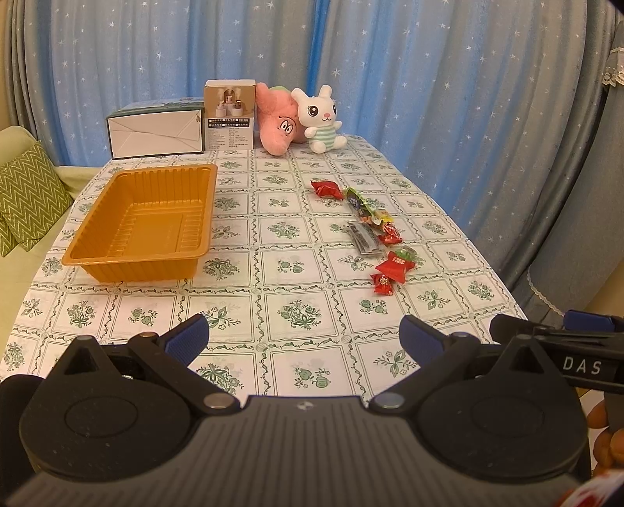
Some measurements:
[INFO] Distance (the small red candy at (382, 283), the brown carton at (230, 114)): 57 cm
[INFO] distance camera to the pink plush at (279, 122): 72 cm
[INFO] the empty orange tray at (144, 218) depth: 48 cm
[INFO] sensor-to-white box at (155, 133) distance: 65 cm
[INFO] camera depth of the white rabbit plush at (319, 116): 71 cm
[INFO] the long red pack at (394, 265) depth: 41 cm
